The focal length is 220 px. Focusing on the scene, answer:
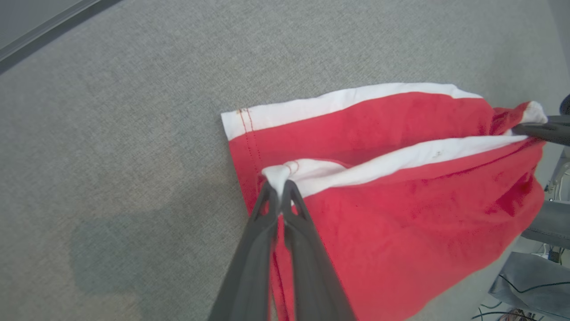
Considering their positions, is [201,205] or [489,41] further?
[489,41]

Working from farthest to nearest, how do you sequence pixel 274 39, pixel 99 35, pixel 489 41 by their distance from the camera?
pixel 489 41 → pixel 274 39 → pixel 99 35

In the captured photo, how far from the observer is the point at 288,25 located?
191mm

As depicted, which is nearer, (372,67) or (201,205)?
(201,205)

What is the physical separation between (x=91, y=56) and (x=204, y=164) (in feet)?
0.315

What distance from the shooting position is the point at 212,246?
0.156 m

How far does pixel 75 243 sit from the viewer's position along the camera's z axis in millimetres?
130

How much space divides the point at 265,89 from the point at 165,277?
15.3cm

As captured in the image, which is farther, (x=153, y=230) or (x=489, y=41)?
(x=489, y=41)

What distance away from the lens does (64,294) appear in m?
0.126

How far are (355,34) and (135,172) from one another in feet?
0.733

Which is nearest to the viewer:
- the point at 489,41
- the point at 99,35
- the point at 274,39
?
the point at 99,35

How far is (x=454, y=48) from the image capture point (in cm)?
21.8

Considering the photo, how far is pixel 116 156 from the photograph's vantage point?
0.463ft

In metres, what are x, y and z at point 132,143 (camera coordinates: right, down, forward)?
(-0.100, -0.008, 0.145)

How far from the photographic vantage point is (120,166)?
0.141m

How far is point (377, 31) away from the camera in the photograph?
0.205 metres

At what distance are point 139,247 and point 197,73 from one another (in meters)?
0.125

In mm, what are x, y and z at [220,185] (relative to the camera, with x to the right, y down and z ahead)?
(-46, 22, 160)

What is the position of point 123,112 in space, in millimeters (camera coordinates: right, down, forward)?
(-107, -29, 145)

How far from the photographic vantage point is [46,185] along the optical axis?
12.8cm

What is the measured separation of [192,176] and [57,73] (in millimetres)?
103

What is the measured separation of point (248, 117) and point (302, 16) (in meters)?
0.110
